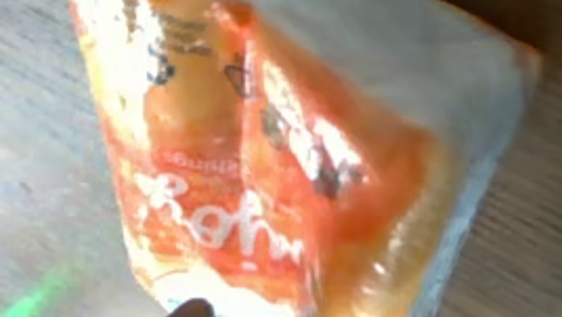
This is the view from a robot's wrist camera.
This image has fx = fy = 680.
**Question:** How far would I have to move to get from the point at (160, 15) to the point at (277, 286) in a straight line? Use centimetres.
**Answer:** 3.8 centimetres

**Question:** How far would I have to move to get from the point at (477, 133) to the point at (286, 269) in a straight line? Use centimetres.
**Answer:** 3.2 centimetres

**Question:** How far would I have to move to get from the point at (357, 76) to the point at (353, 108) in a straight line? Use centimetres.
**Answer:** 0.4 centimetres

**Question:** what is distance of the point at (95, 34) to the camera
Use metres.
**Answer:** I'd estimate 0.083 metres.

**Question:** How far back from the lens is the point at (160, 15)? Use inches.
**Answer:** Somewhere near 2.9 inches.

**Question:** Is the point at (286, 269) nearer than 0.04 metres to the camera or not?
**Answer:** no

